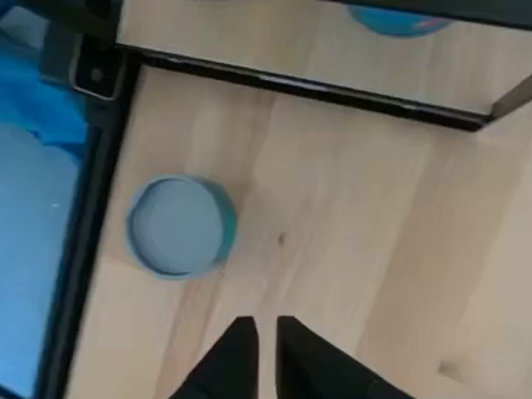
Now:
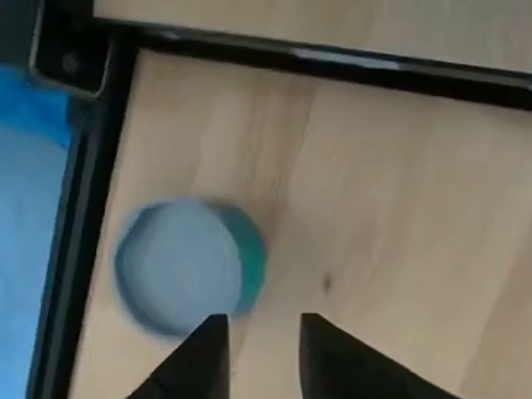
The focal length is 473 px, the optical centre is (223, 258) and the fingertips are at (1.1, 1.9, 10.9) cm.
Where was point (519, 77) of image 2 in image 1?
[396, 100]
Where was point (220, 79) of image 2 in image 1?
[204, 89]
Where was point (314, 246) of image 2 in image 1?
[271, 214]
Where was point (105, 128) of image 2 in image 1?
[116, 124]
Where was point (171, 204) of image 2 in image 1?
[171, 179]
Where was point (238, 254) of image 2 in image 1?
[219, 216]
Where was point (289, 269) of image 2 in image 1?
[254, 229]
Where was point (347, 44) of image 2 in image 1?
[293, 73]
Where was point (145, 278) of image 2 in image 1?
[149, 235]
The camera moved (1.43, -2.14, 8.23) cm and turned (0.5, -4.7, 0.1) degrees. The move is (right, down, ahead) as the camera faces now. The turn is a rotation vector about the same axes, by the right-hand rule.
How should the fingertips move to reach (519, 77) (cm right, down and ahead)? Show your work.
Match in image 1: (396, 100)
Lens distortion: small
Without the rotation = (396, 100) rotated by (-0.5, 4.7, -0.1) degrees = (441, 99)
Parallax in x = 441 − 519 = -78 px
Pixels from centre = 441 − 223 = 218 px
Depth = (focal length × move right − pixels from centre × move ahead) ÷ parallax = (473 × 1.43 − 218 × 8.23) ÷ (-78) = (676.39 − 1794.14) ÷ (-78) = -1117.75 ÷ (-78) = 14.3 cm
Right of the camera = (x − centre x) × depth ÷ focal length = (519 − 223) × 14.3 ÷ 473 = 8.9 cm
Down from the camera = (y − centre y) × depth ÷ focal length = (77 − 258) × 14.3 ÷ 473 = -5.5 cm
Offset = (right, down, depth) − fingertips = (8.9, -5.5, 14.3) − (1.1, 1.9, 10.9) = (7.8, -7.4, 3.4) cm
Is that point where the fingertips would close? no
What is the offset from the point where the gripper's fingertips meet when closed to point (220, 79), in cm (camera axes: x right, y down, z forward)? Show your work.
Match in image 1: (204, 89)
Lens distortion: small
Without the rotation = (204, 89) rotated by (-0.5, 4.7, -0.1) degrees = (243, 94)
Parallax in x = 243 − 220 = 23 px
Pixels from centre = 243 − 223 = 20 px
Depth = (focal length × move right − pixels from centre × move ahead) ÷ parallax = (473 × 1.43 − 20 × 8.23) ÷ 23 = (676.39 − 164.6) ÷ 23 = 511.79 ÷ 23 = 22.3 cm
Right of the camera = (x − centre x) × depth ÷ focal length = (220 − 223) × 22.3 ÷ 473 = -0.1 cm
Down from the camera = (y − centre y) × depth ÷ focal length = (79 − 258) × 22.3 ÷ 473 = -8.4 cm
Offset = (right, down, depth) − fingertips = (-0.1, -8.4, 22.3) − (1.1, 1.9, 10.9) = (-1.2, -10.3, 11.4) cm
Is that point where the fingertips would close? no
